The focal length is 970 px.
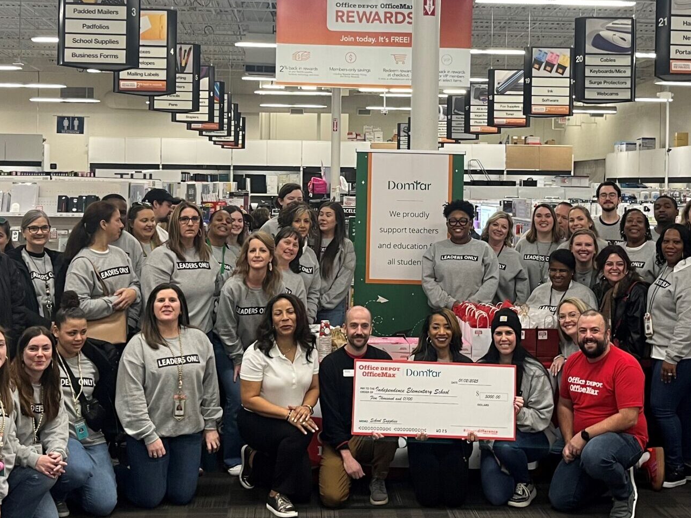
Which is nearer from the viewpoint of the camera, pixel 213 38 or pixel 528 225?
pixel 528 225

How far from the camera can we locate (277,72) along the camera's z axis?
11190 millimetres

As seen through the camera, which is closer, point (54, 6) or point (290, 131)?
point (54, 6)

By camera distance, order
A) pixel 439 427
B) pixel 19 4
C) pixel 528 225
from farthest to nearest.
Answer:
pixel 19 4
pixel 528 225
pixel 439 427

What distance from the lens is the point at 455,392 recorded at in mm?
4976

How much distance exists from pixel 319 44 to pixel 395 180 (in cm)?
523

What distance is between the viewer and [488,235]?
6.43 m

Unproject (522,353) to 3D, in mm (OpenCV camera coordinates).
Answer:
(953, 508, 5205)

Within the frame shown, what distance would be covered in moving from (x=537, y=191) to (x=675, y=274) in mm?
9059

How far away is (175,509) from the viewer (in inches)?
201

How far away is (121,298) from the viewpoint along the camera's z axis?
5.57m

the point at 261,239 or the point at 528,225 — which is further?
the point at 528,225

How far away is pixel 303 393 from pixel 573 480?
1.47m

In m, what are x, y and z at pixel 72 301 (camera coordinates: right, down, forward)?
(-1.47, 0.23, 5.29)

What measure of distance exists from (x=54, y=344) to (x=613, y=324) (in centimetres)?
318

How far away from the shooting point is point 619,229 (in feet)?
26.5

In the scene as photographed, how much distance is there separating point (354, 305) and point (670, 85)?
73.8 ft

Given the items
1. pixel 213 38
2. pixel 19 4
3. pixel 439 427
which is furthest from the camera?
pixel 213 38

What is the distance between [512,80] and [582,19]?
397 cm

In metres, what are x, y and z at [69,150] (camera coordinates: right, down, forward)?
(-7.83, -3.11, 27.82)

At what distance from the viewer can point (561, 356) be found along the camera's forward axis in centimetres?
543

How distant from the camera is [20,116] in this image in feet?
97.0

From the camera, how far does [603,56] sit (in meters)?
12.4
